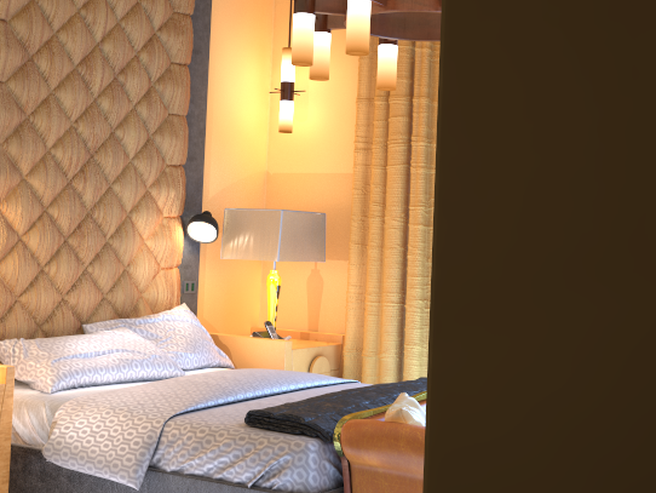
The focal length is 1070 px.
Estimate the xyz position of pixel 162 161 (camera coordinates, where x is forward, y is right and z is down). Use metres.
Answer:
(6.07, -0.93, -0.48)

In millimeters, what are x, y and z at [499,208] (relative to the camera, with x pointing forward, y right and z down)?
(981, 158, -35)

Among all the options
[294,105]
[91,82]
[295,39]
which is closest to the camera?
[295,39]

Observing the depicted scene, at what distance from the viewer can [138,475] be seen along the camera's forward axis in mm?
4219

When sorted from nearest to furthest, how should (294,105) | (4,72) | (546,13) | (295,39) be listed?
(546,13)
(295,39)
(4,72)
(294,105)

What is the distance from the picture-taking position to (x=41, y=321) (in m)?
5.39

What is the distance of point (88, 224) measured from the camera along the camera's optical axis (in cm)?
561

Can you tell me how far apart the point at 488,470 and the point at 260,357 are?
5244 millimetres

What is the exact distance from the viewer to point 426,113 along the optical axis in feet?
20.3

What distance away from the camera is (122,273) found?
5.87 m

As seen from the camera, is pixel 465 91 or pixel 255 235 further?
pixel 255 235

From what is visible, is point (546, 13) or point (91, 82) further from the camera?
point (91, 82)

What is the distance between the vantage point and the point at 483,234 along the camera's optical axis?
3.25ft

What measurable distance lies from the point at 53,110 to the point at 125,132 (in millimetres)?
521

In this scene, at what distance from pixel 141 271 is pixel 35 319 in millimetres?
749

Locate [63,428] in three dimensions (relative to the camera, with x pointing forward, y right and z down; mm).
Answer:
(4455, -1074, 736)

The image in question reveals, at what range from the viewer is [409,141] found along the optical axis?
6310 millimetres

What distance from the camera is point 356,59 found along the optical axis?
22.0ft

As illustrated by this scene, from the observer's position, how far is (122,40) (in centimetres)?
574

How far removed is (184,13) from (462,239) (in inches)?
214

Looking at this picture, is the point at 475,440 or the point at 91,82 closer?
the point at 475,440

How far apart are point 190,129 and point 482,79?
543 cm

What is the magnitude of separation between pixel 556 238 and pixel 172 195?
5.29 metres
